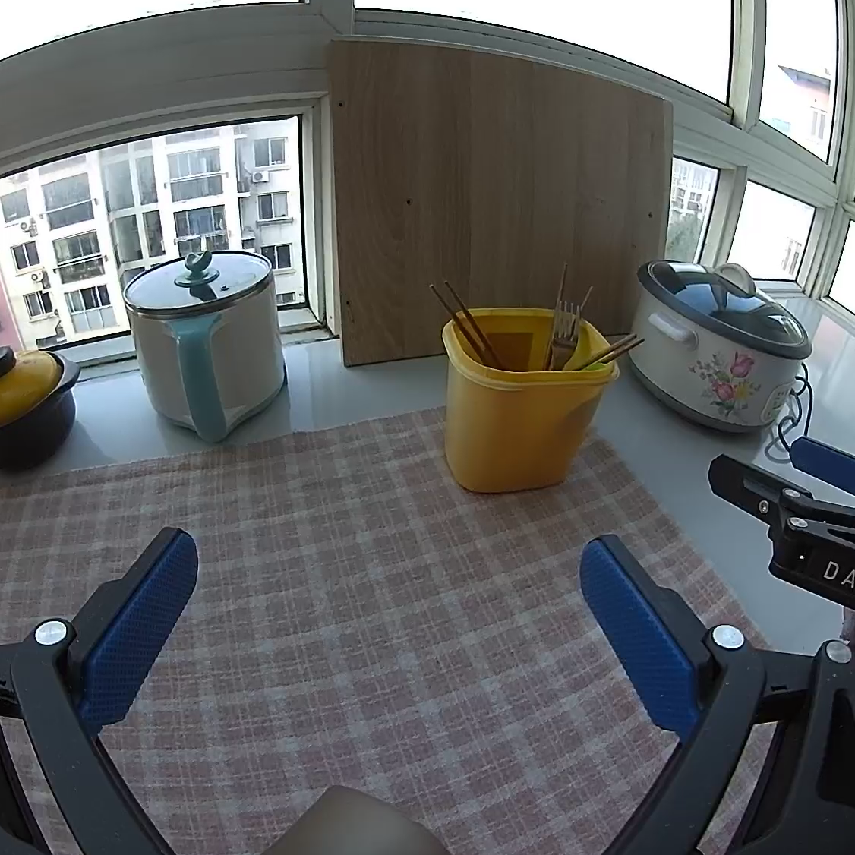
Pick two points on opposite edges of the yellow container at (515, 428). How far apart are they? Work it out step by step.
Actual size ~ 17.2 cm
Edge pixels: (529, 308), (532, 487)
Size in the image = sqrt((532 - 529)**2 + (487 - 308)**2) = 179 px
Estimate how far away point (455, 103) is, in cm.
48.2
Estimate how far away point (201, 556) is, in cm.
36.1
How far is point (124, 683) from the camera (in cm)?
6.7
